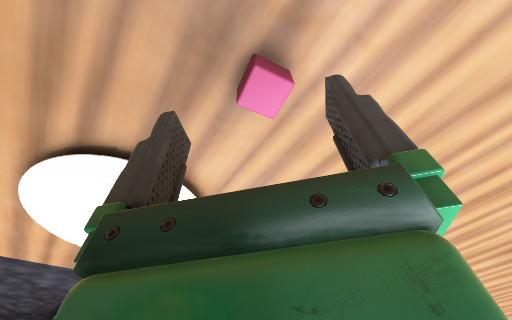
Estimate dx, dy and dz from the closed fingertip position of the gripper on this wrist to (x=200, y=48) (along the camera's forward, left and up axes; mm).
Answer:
(64, 49, 73)

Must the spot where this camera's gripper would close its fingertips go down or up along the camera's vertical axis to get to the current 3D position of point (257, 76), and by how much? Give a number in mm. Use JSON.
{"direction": "up", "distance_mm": 42}

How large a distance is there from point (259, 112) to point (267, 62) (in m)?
0.05

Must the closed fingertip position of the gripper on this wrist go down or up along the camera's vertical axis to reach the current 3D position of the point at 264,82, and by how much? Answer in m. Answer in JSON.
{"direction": "up", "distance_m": 0.038}

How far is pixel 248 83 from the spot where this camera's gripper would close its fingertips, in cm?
6.5

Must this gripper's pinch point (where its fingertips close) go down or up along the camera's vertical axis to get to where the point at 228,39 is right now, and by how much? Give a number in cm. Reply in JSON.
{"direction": "up", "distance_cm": 8.0}

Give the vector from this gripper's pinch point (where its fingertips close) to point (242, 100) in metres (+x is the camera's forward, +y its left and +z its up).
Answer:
(0.063, 0.010, 0.025)

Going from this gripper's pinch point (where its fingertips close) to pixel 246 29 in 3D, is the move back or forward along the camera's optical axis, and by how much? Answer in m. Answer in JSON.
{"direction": "forward", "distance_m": 0.055}

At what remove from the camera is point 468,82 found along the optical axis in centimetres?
24.7

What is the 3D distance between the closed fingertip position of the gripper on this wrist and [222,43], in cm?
10.3

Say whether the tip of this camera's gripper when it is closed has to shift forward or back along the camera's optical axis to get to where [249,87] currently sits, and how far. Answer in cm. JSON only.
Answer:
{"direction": "forward", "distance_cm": 5.5}

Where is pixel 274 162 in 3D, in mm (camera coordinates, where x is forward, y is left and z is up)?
(314, -25, -3)

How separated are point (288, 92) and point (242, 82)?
45mm

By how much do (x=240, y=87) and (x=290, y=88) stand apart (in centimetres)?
4.8

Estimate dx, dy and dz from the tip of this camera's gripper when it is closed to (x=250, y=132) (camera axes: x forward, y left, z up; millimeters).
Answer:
(129, 4, 3)

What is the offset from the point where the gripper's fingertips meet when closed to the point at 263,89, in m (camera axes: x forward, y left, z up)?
(0.057, -0.010, 0.033)

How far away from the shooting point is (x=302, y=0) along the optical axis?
0.19 metres

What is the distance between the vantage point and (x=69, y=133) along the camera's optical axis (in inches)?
10.66

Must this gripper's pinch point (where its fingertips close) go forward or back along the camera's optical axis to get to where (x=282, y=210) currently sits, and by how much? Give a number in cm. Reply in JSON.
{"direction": "back", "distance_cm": 8.9}

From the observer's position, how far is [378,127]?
0.09 metres
